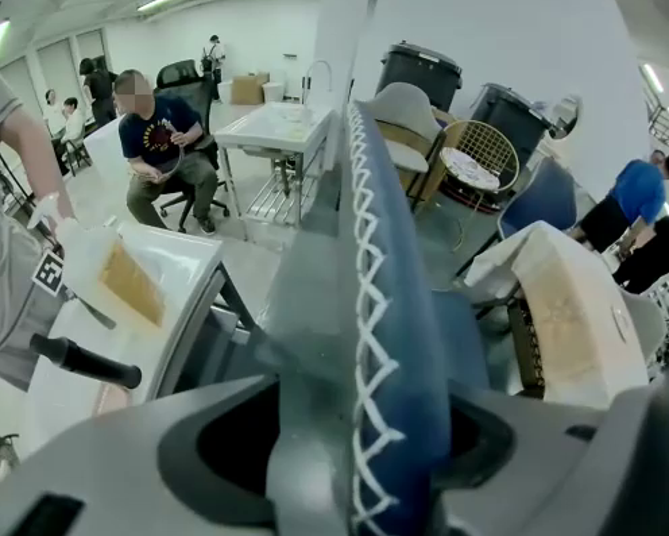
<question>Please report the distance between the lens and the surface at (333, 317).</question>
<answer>Depth: 89.3cm.</answer>
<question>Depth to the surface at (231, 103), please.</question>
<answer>Somewhere near 339.4cm.</answer>
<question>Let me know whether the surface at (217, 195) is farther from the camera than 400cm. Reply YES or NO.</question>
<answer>NO</answer>
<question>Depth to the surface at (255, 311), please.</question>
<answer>Approximately 114.3cm.</answer>
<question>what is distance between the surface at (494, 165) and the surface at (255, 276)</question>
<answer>210.9cm</answer>
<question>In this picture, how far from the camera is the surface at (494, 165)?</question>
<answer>Somewhere near 136.9cm.</answer>
